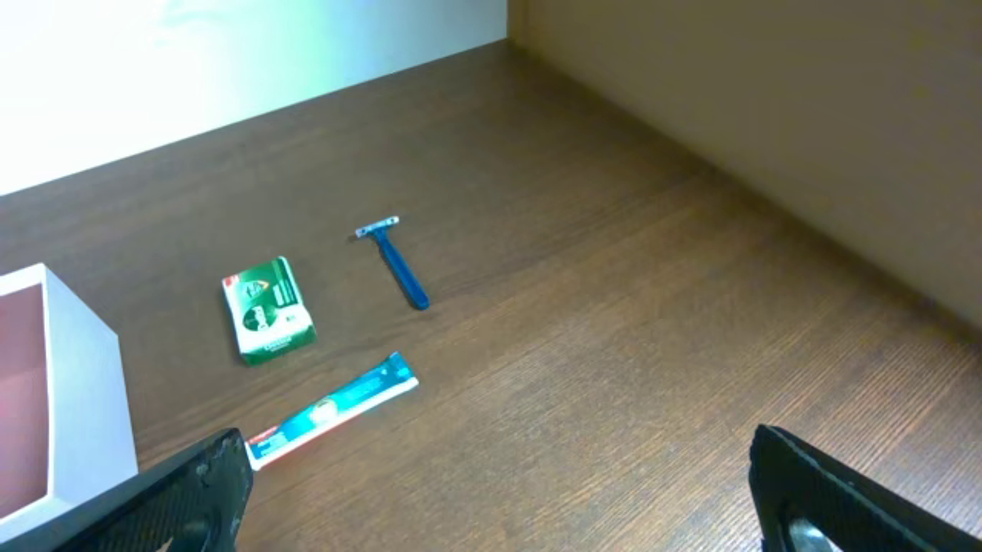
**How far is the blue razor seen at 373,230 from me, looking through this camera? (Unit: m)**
0.497m

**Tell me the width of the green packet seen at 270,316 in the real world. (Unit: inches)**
2.2in

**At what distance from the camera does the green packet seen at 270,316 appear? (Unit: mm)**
403mm

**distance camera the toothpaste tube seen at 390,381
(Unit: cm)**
38.3cm

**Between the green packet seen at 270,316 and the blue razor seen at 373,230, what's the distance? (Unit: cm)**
13.7cm

